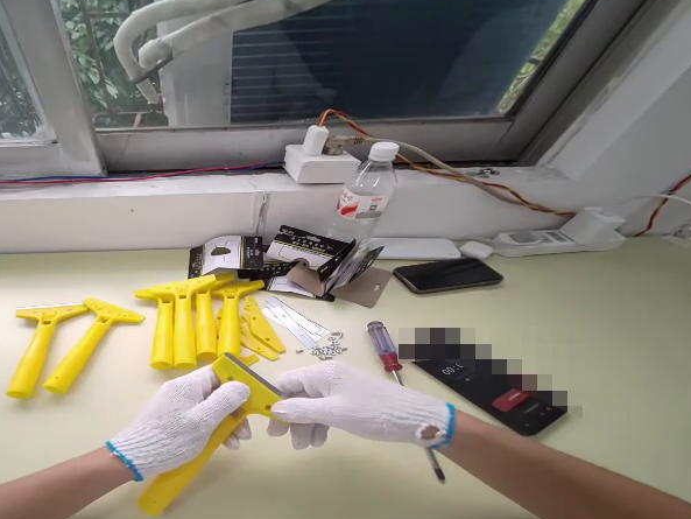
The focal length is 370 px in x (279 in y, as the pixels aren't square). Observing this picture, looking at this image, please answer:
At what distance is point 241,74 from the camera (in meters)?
1.252

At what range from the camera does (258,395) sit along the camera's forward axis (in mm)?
312

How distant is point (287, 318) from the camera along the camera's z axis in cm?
51.9

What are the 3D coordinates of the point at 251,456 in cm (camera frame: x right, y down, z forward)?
(-8.5, 26.9, 34.4)

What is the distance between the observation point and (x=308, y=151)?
600 millimetres

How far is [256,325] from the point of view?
1.606 feet

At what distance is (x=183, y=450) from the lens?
9.65 inches

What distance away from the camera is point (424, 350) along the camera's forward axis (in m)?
0.531

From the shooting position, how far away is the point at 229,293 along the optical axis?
0.523 meters

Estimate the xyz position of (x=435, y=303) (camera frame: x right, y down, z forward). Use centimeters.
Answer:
(12.5, 9.0, 63.1)

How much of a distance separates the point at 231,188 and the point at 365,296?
29.4 cm

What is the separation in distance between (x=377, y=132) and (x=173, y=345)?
54.9cm

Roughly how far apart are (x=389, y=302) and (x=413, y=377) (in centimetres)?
16.7

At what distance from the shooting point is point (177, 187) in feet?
1.801

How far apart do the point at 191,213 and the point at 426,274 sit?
440 millimetres

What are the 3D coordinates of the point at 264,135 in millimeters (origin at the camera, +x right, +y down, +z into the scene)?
(-130, -259, 635)

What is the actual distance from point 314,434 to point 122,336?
0.293 metres

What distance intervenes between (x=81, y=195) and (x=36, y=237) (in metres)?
0.146
